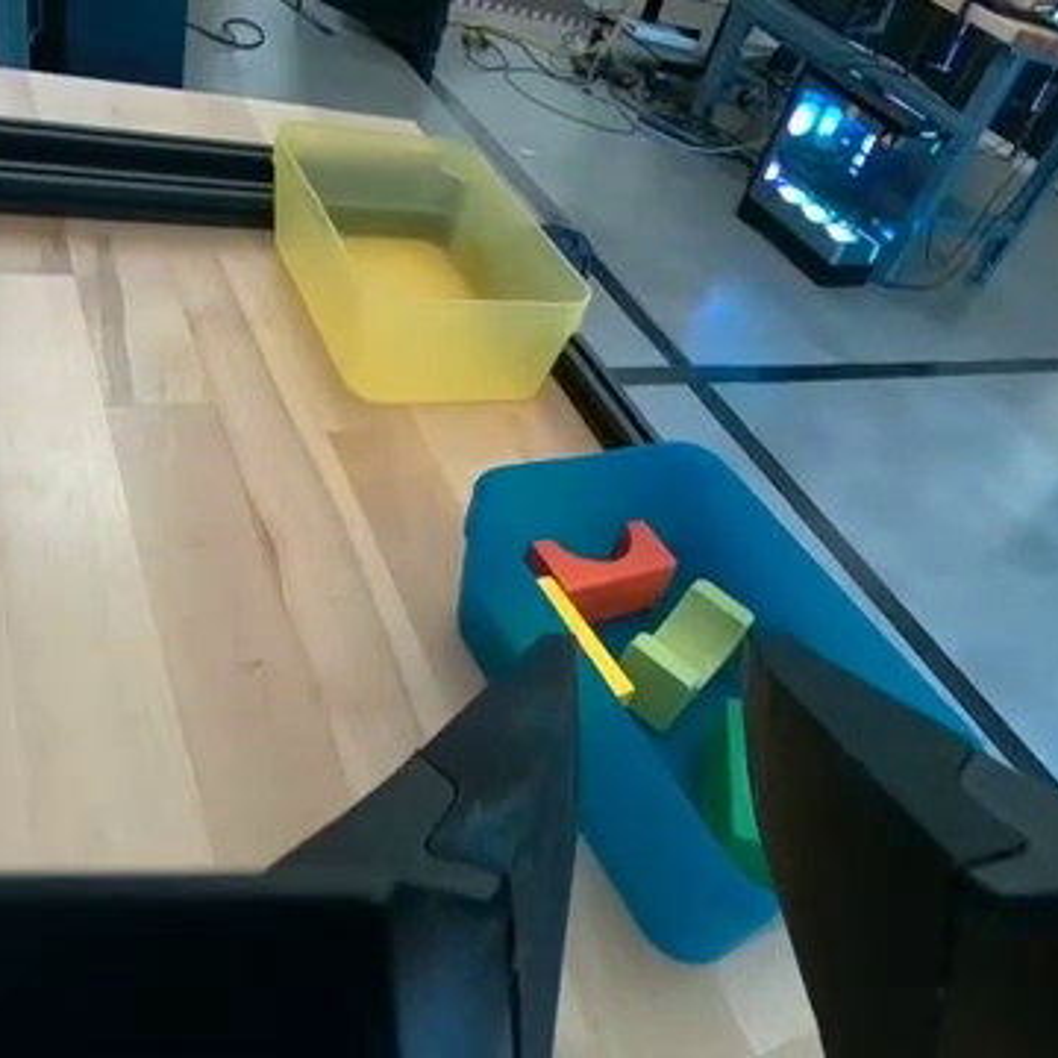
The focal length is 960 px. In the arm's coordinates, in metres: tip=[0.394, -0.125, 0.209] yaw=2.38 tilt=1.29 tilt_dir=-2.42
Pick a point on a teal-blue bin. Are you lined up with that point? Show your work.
Teal-blue bin: pixel (498, 574)
Where the gripper would land, going straight down: below the picture
Gap right in the picture ≈ 0.012 m
Gap up in the picture ≈ 0.195 m
Picture right, in the arm's axes = (cos(yaw), sin(yaw)) = (cos(2.38), sin(2.38)) = (-0.724, 0.690)
Picture up, in the arm's axes = (-sin(yaw), cos(yaw)) = (-0.690, -0.724)
Move = gap right × picture right + gap up × picture up = 0.012 × (-0.724, 0.690) + 0.195 × (-0.690, -0.724) = (-0.143, -0.133) m
Goal = tip + move = (0.394, -0.125) + (-0.143, -0.133) = (0.251, -0.258) m
Distance to move = √((-0.143)² + (-0.133)²) = 0.195 m
Lined up (within 0.02 m)? 0.195 ≥ 0.02, so no
